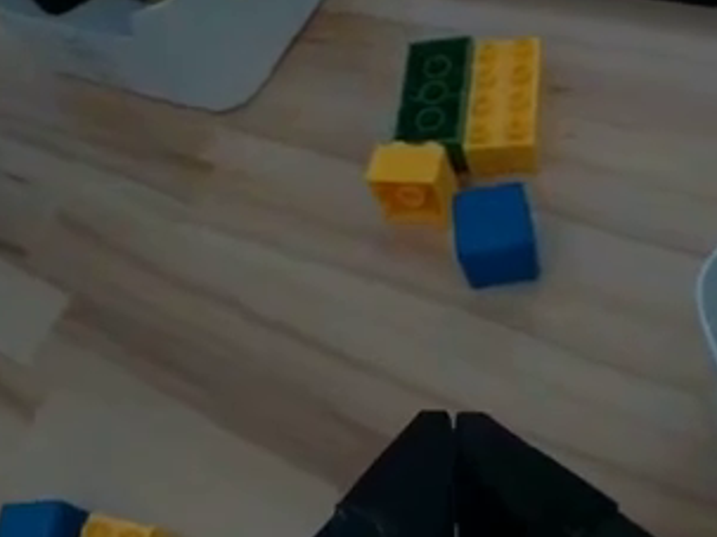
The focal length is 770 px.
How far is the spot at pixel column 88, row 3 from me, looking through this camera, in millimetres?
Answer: Roughly 419 millimetres from the viewpoint.
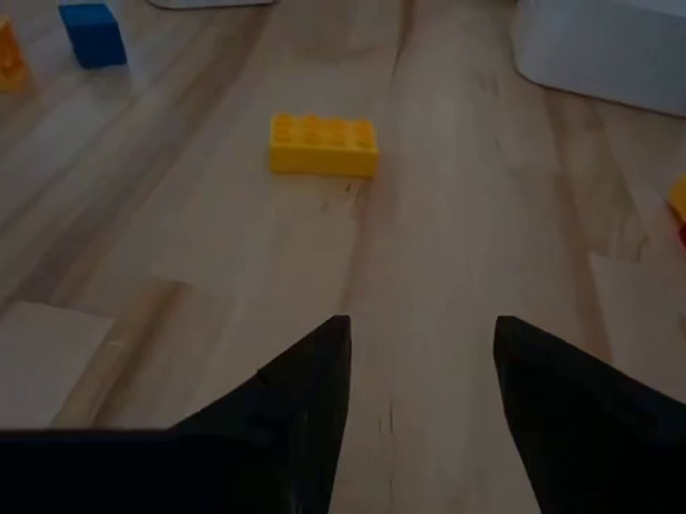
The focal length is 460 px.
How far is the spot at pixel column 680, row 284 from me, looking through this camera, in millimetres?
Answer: Roughly 256 millimetres from the viewpoint.
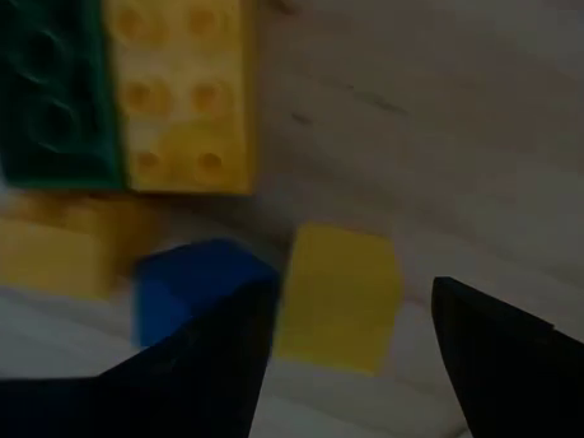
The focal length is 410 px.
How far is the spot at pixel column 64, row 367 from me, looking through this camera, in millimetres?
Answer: Roughly 160 millimetres from the viewpoint.
